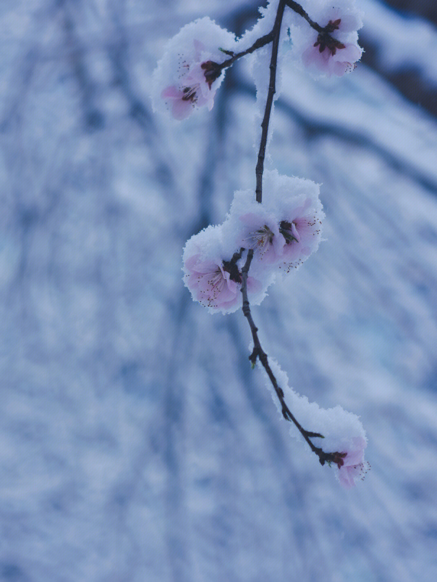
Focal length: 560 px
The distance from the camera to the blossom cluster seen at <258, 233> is 243 millimeters.
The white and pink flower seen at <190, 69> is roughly 30 millimeters across.
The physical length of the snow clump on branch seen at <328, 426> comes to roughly 80 millimeters.
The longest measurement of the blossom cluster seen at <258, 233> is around 75 millimeters.
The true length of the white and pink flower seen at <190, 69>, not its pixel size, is 48 millimeters.
